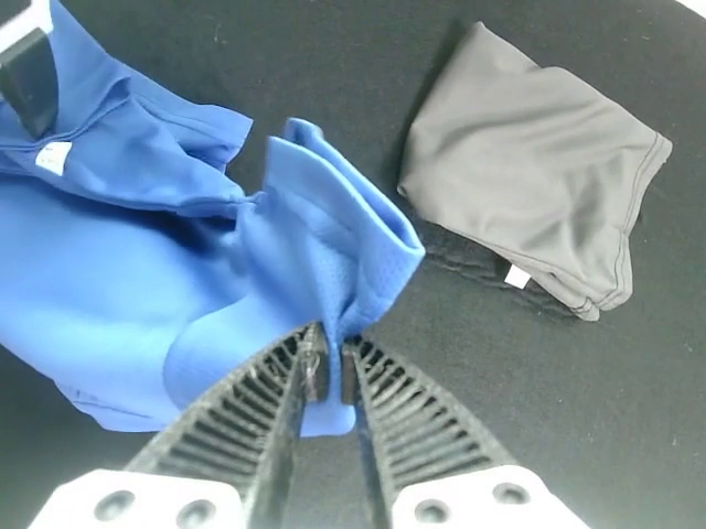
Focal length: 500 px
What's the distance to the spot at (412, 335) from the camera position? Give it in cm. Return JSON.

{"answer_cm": 33.8}

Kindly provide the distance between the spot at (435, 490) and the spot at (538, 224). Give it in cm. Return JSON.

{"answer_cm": 29.6}

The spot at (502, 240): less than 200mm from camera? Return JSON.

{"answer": false}

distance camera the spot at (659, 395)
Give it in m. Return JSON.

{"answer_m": 0.370}

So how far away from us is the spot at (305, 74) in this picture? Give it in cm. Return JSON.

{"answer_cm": 34.9}

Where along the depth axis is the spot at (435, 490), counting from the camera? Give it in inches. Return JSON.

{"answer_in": 3.0}

